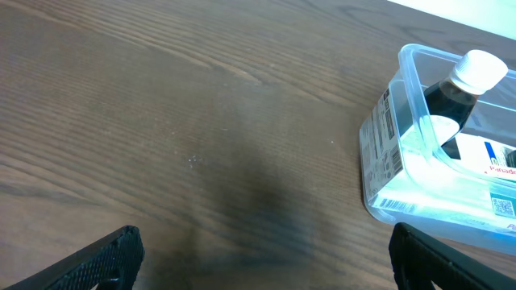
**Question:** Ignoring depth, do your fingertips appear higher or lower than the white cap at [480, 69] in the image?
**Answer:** lower

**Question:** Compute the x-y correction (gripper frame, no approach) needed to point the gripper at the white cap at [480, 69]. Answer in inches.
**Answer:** 6.4 inches right / 1.5 inches up

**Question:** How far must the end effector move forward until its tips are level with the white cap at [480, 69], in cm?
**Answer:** 12.5 centimetres

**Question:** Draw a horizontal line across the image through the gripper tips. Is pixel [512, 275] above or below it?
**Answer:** below

